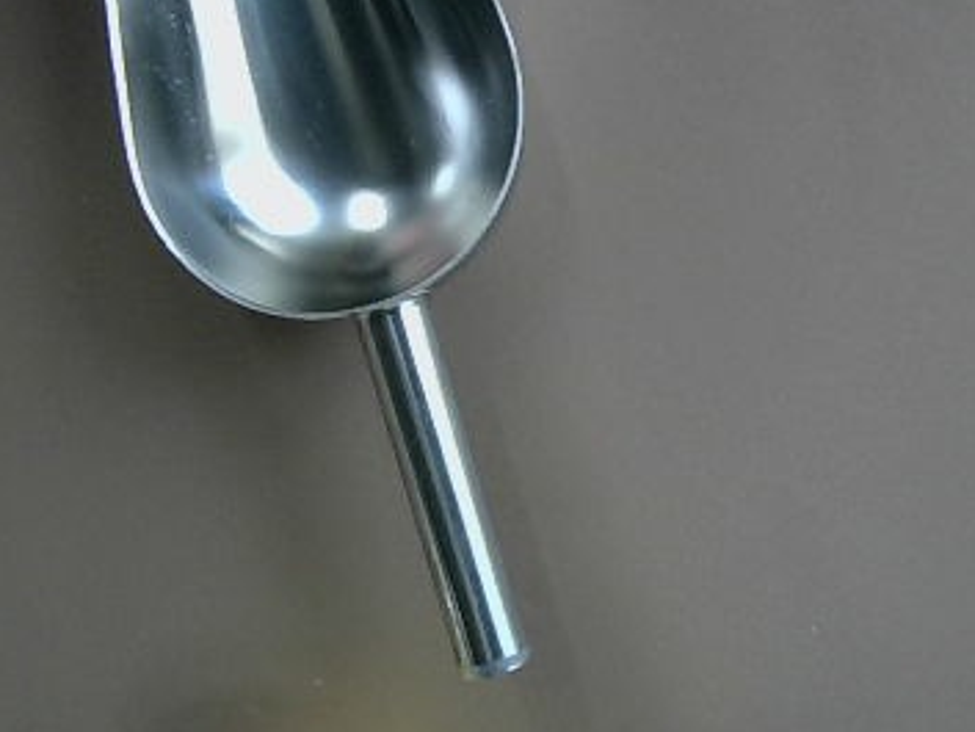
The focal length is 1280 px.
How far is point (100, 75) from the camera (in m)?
0.342
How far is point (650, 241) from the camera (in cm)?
34.6
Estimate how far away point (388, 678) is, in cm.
38.3
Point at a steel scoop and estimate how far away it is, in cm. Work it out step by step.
Pixel: (307, 29)
Opposite edges: (157, 232), (510, 180)
Size in pixels = sqrt((510 - 157)^2 + (232 - 180)^2) = 357 px
Physical size ≈ 8.6 cm
Depth = focal length * physical size / size in pixels = 1280 * 8.6 / 357 = 30.8 cm
